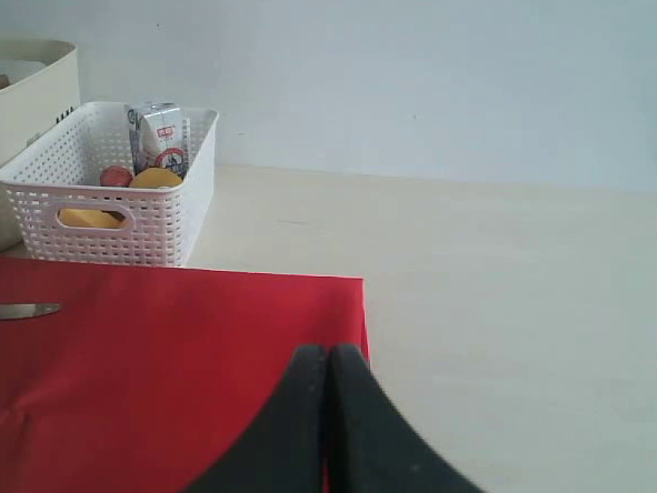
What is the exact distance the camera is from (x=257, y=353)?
389 millimetres

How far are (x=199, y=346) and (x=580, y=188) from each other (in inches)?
20.80

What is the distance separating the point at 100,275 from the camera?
0.452 m

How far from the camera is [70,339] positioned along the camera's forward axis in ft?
1.287

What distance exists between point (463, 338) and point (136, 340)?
247mm

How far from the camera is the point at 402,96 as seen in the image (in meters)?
0.642

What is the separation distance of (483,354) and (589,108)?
14.71 inches

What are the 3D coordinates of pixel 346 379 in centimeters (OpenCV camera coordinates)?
(0.3, 2.4, 9.9)

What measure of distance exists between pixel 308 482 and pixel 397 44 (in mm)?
604

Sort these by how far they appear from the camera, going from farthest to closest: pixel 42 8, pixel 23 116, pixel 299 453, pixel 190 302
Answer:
pixel 42 8
pixel 23 116
pixel 190 302
pixel 299 453

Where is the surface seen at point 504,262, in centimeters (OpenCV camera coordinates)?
(17.0, 1.5, 53.3)

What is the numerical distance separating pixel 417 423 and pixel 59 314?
0.893ft

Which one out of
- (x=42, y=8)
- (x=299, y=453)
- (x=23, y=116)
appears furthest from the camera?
(x=42, y=8)

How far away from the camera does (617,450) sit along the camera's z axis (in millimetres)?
352

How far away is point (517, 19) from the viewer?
0.590 m

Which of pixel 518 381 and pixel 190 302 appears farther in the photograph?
pixel 190 302

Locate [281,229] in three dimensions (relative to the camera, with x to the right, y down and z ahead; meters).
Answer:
(-0.048, -0.018, 0.566)

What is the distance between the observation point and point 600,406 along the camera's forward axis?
382mm

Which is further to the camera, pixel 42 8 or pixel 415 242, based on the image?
pixel 42 8

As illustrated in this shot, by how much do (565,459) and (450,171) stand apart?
0.414 meters

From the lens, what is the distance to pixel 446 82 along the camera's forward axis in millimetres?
630

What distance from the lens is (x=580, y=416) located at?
14.69 inches

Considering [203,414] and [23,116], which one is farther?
[23,116]
